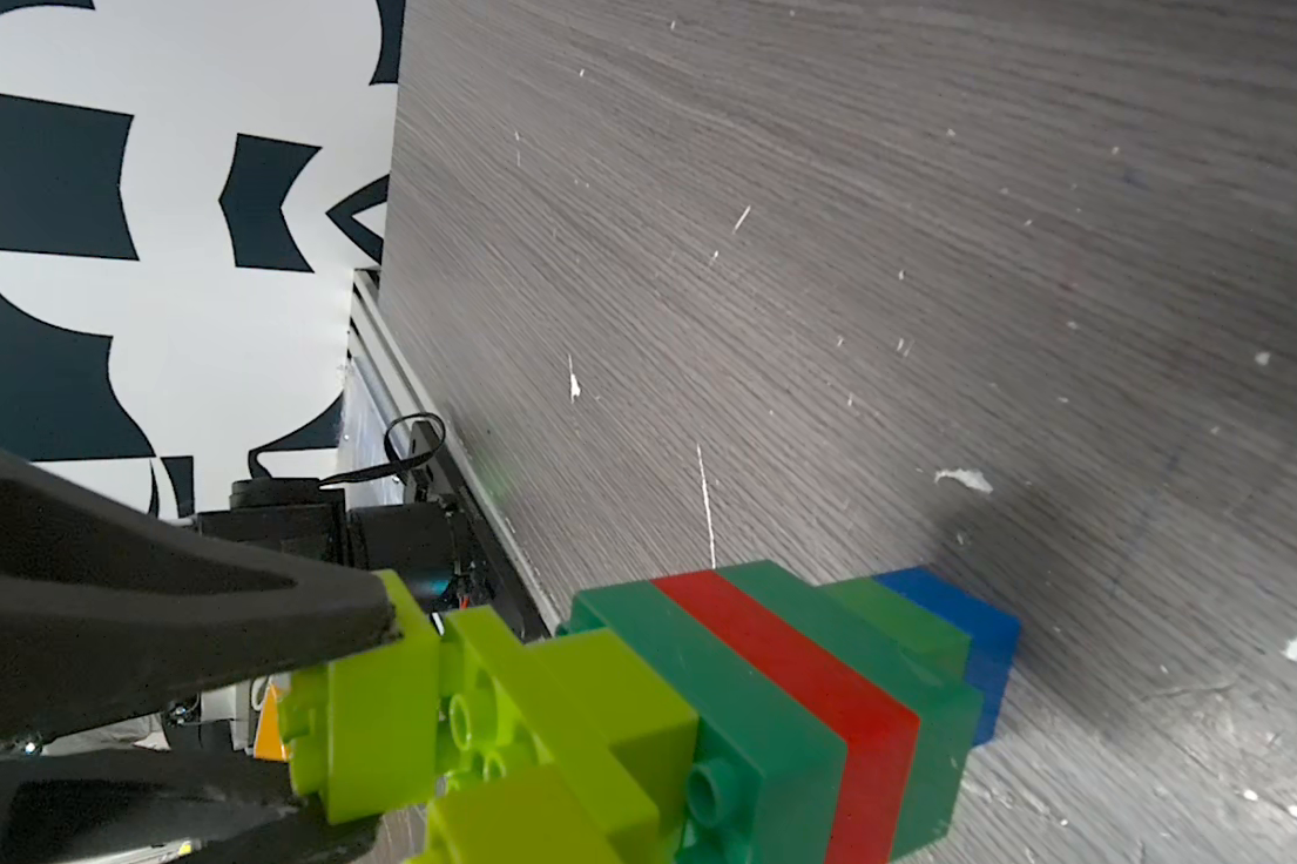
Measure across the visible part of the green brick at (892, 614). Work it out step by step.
True span: about 3.3 cm
Opposite edges: (843, 581), (966, 663)
Span in pixels = sqrt((966 - 843)^2 + (663 - 581)^2) = 148 px
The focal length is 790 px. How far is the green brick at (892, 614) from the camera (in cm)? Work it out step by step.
Depth = focal length * true span / span in pixels = 790 * 3.3 / 148 = 17.6 cm
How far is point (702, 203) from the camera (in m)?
0.287
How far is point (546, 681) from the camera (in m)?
0.135
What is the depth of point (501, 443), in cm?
45.9
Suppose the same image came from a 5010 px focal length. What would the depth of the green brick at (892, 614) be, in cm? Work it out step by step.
Depth = focal length * true span / span in pixels = 5010 * 3.3 / 148 = 111.7 cm
